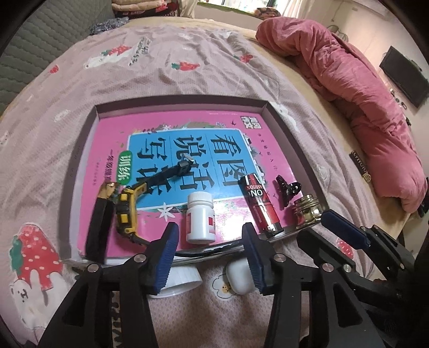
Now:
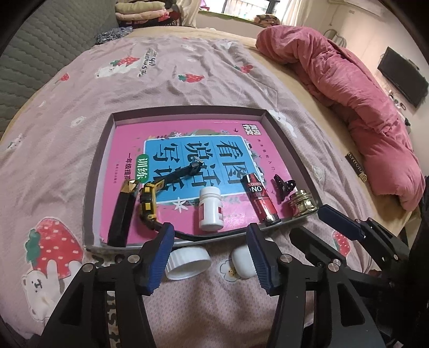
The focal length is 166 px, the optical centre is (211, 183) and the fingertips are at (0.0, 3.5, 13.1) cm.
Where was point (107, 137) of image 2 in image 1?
[88, 132]
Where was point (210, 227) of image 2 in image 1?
[199, 242]
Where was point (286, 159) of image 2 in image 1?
[290, 157]
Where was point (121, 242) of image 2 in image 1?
[99, 256]
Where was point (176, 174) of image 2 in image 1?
[163, 175]
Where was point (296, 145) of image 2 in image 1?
[300, 141]
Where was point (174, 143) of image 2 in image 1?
[162, 138]
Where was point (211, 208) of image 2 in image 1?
[200, 219]
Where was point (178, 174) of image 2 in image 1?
[164, 175]
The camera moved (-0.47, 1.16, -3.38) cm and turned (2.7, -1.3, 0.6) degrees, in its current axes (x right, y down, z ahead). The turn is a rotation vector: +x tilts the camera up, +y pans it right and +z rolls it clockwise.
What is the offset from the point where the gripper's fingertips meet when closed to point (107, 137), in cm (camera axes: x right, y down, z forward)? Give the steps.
In image 1: (88, 132)
Lens distortion: too large to triangulate
Depth by eye ≈ 22.1 cm
Right of the camera ≈ -16.8 cm
Down from the camera ≈ -7.5 cm
From the fingertips = (right, down, depth) - fingertips = (-16.8, -7.5, 22.1) - (0.0, 3.5, 13.1) = (-16.8, -11.0, 9.0) cm
Between the fingers? no
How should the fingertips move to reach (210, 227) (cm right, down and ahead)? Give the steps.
In image 1: (199, 242)
Lens distortion: small
Without the rotation = (199, 242) rotated by (-2.7, 1.3, -0.6) degrees = (203, 251)
Disparity in y = 251 - 227 = 24 px
Pixels from centre = 251 - 183 = 68 px
Depth = (focal length · move down - pixels from centre · move ahead) / disparity = (166 · 1.16 - 68 · (-3.38)) / 24 = (192.56 - (-229.84)) / 24 = 422.4 / 24 = 17.6 cm
Right of the camera = (x - centre x) · depth / focal length = (210 - 211) · 17.6 / 166 = -0.1 cm
Down from the camera = (y - centre y) · depth / focal length = (227 - 183) · 17.6 / 166 = 4.7 cm
From the fingertips = (right, down, depth) - fingertips = (-0.1, 4.7, 17.6) - (0.0, 3.5, 13.1) = (-0.1, 1.2, 4.5) cm
Between the fingers? no
